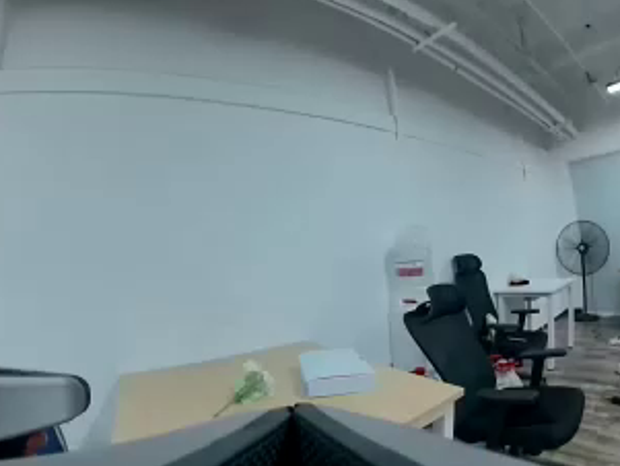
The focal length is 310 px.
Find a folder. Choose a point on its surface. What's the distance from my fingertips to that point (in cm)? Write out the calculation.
Where the fingertips would meet: at (276, 403), depth ≈ 10.7 cm
Folder: at (338, 376), depth ≈ 98.7 cm
Forward = object depth - fingertip depth = 98.7 - 10.7 = 88.0 cm
Right of the fingertips ≈ 14.8 cm
Down from the fingertips ≈ 34.3 cm
Distance = √(forward² + right² + down²) = √(88.0² + 14.8² + 34.3²) = 95.6 cm
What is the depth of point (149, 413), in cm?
90.4
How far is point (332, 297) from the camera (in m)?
1.86
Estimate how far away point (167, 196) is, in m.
1.46
